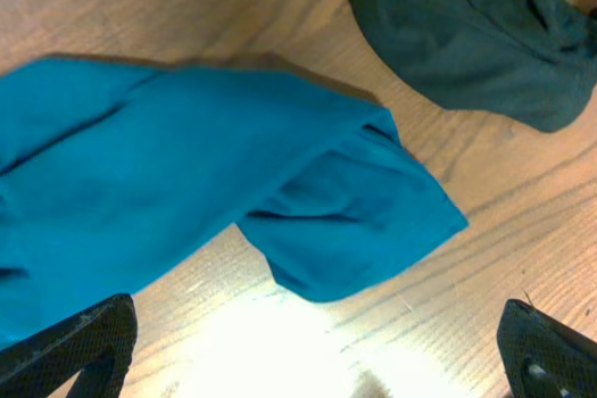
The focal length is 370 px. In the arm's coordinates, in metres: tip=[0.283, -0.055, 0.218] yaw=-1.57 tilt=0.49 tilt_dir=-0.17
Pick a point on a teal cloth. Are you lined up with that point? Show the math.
Teal cloth: pixel (122, 157)
Where the gripper would land: (295, 250)
Offset right in the picture ≈ -0.131 m
Offset up in the picture ≈ 0.069 m
Picture right, in the arm's axes = (cos(yaw), sin(yaw)) = (cos(-1.57), sin(-1.57)) = (0.001, -1.000)
Picture up, in the arm's axes = (-sin(yaw), cos(yaw)) = (1.000, 0.001)
Move = offset right × picture right + offset up × picture up = -0.131 × (0.001, -1.000) + 0.069 × (1.000, 0.001) = (0.069, 0.131) m
Target = tip + move = (0.283, -0.055) + (0.069, 0.131) = (0.352, 0.076) m
Distance to move = √(0.069² + 0.131²) = 0.148 m
Lined up (within 0.02 m)? 0.148 ≥ 0.02, so no
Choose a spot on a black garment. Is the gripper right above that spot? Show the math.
Black garment: pixel (498, 50)
Where the gripper would land: (295, 250)
Offset right in the picture ≈ 0.172 m
Offset up in the picture ≈ 0.170 m
Picture right, in the arm's axes = (cos(yaw), sin(yaw)) = (cos(-1.57), sin(-1.57)) = (0.001, -1.000)
Picture up, in the arm's axes = (-sin(yaw), cos(yaw)) = (1.000, 0.001)
Move = offset right × picture right + offset up × picture up = 0.172 × (0.001, -1.000) + 0.170 × (1.000, 0.001) = (0.170, -0.172) m
Target = tip + move = (0.283, -0.055) + (0.170, -0.172) = (0.453, -0.227) m
Distance to move = √(0.170² + (-0.172)²) = 0.242 m
Lined up (within 0.02 m)? 0.242 ≥ 0.02, so no
